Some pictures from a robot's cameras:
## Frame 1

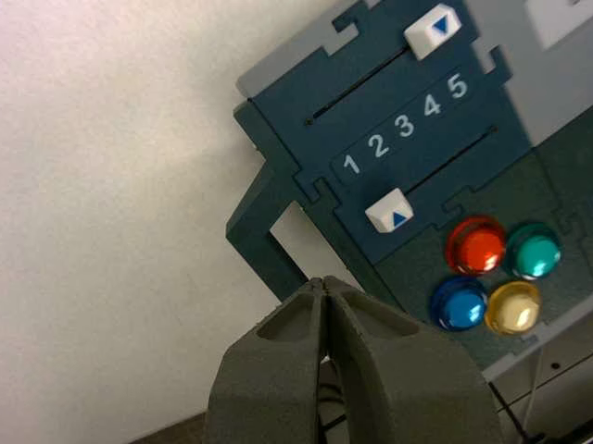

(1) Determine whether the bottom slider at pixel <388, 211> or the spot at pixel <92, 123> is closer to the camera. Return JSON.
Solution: {"result": "bottom slider at pixel <388, 211>"}
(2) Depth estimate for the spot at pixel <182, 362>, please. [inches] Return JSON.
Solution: {"result_in": 12.0}
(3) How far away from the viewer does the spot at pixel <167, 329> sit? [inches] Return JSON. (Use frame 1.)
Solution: {"result_in": 11.5}
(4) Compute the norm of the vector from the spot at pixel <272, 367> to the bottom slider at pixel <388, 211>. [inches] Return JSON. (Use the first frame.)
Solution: {"result_in": 4.7}
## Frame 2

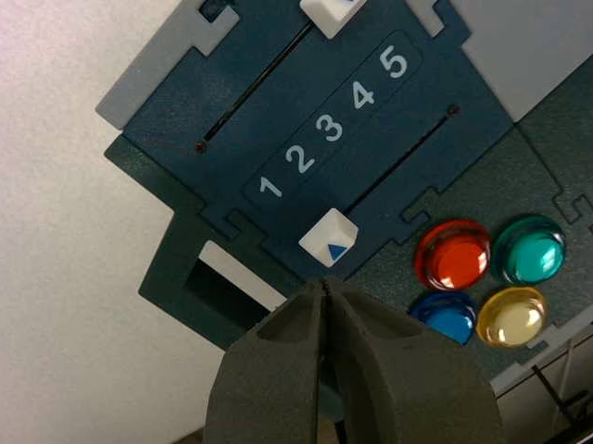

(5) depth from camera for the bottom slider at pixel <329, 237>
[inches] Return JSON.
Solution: {"result_in": 5.6}
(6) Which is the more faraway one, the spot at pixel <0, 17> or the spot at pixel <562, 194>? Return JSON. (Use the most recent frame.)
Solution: {"result": "spot at pixel <0, 17>"}
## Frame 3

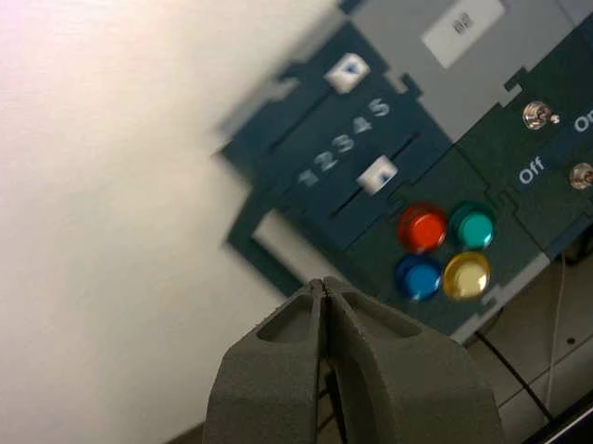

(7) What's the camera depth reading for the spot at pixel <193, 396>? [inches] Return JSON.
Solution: {"result_in": 14.6}
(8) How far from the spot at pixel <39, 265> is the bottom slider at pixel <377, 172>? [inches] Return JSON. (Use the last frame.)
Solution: {"result_in": 11.1}
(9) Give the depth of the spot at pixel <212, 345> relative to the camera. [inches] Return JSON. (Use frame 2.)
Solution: {"result_in": 11.0}
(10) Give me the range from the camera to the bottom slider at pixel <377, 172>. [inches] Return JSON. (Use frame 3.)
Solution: {"result_in": 9.7}
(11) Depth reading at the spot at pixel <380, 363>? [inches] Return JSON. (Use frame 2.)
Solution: {"result_in": 3.0}
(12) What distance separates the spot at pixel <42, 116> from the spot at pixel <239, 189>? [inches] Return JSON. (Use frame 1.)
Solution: {"result_in": 4.9}
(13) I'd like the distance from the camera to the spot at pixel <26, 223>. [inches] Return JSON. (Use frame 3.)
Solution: {"result_in": 12.7}
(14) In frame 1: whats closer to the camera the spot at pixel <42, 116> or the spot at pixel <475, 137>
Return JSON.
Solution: {"result": "spot at pixel <475, 137>"}
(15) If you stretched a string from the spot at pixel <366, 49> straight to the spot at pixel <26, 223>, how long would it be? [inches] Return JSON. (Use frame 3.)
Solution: {"result_in": 11.5}
